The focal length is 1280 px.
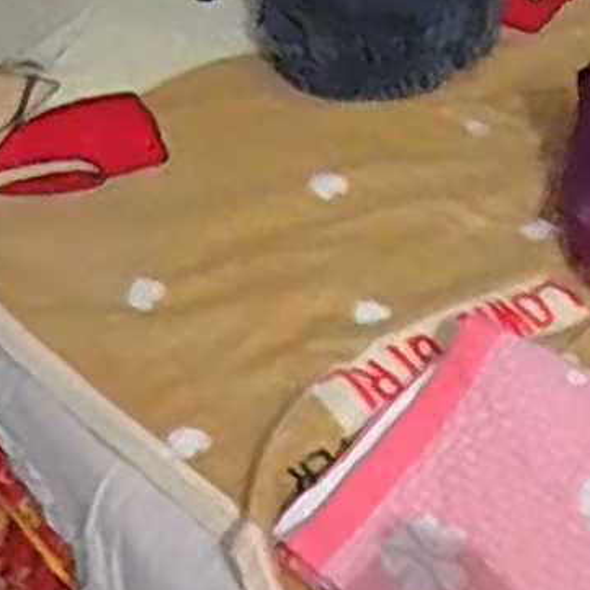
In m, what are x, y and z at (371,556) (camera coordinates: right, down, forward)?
(0.040, 0.135, 0.667)

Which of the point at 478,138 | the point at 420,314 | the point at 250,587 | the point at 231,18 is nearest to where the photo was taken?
the point at 250,587

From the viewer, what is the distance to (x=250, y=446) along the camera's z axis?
74.8 centimetres

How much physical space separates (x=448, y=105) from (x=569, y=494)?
346 mm

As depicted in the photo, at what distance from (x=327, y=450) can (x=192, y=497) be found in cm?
8.0

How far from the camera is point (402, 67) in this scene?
3.026 feet

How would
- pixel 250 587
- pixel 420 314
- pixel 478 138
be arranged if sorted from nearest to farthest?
pixel 250 587
pixel 420 314
pixel 478 138

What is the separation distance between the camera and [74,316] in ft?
2.678

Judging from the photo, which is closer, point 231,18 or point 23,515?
point 23,515

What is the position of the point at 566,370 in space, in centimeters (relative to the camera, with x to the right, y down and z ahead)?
(15.1, 4.2, 71.0)

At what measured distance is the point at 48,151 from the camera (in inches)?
35.39

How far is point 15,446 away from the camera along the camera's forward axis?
817mm

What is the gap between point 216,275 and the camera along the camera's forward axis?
821 mm

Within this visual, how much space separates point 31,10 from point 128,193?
183 mm

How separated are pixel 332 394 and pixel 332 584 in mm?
121

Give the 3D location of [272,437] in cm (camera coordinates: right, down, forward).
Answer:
(-1.3, 8.1, 73.6)

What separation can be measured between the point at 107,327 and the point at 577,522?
0.317 m

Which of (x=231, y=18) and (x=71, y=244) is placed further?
(x=231, y=18)

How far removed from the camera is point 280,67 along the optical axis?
3.002 ft

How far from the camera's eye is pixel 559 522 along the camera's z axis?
0.675 meters

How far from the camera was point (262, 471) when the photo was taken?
0.717m

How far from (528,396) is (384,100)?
0.961ft

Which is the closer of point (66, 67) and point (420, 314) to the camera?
point (420, 314)
